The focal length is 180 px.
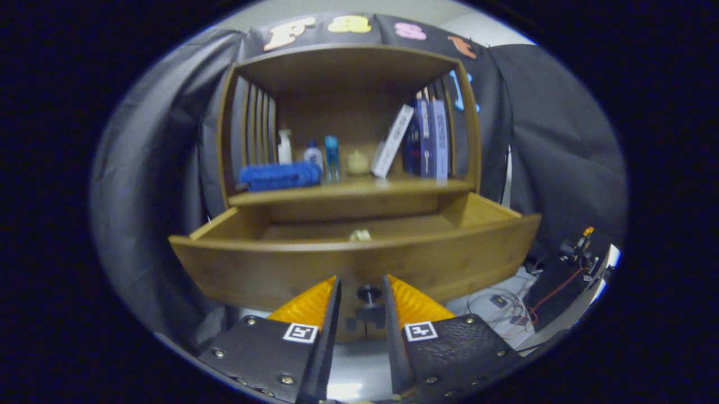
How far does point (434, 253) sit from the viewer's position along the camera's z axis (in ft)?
0.499

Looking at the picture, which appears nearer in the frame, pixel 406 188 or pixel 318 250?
pixel 318 250

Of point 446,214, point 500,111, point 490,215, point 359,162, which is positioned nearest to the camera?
point 490,215

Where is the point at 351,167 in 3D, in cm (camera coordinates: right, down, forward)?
(-4.1, -14.9, 55.5)

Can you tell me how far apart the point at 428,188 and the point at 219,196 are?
2.535ft

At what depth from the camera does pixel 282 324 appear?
0.206ft

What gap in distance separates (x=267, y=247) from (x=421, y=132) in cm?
47.0

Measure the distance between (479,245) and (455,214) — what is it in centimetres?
28.1

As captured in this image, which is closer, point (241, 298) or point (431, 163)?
point (241, 298)

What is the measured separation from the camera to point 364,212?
1.624 ft

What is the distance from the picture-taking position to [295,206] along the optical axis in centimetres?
47.0

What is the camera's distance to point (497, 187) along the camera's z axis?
88.0 cm

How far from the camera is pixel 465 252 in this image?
0.516 feet

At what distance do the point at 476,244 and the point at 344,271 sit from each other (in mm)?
130

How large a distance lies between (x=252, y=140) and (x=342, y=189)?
0.313 m

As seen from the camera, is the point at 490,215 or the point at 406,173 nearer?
the point at 490,215

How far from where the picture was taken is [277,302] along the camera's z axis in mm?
162

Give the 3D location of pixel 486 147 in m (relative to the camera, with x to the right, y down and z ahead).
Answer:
(0.624, -0.366, 0.743)

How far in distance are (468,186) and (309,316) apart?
39.1 centimetres

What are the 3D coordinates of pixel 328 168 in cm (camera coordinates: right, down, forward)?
(-11.4, -15.0, 56.9)

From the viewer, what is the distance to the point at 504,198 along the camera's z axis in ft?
3.093

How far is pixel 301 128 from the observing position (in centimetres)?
58.7

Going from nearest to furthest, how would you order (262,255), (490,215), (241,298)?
(262,255), (241,298), (490,215)
